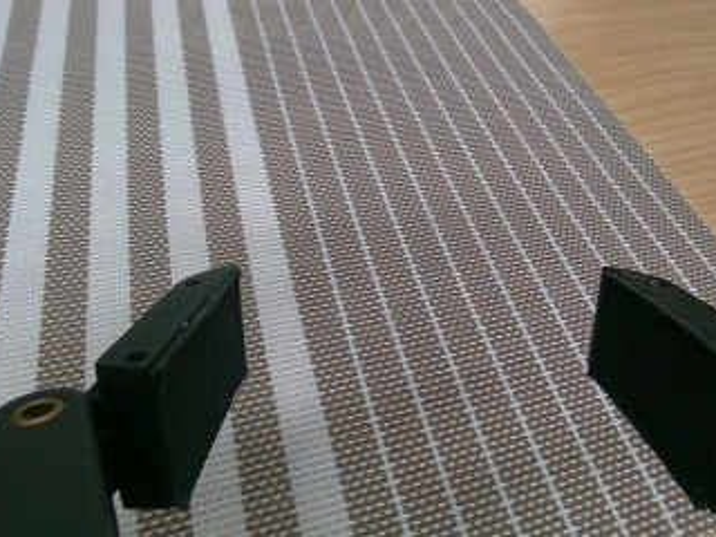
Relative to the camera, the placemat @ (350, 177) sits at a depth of 171 mm.
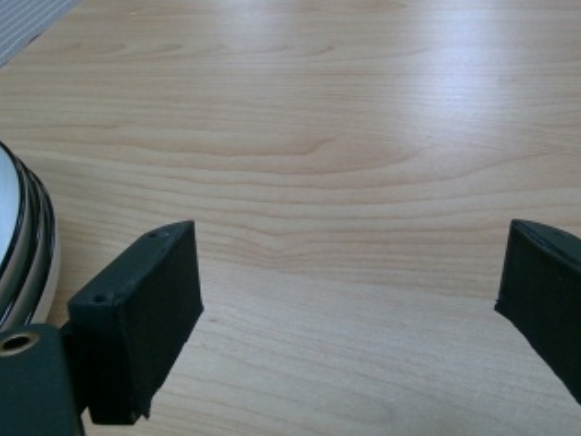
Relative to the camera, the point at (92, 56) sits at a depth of 320 mm.
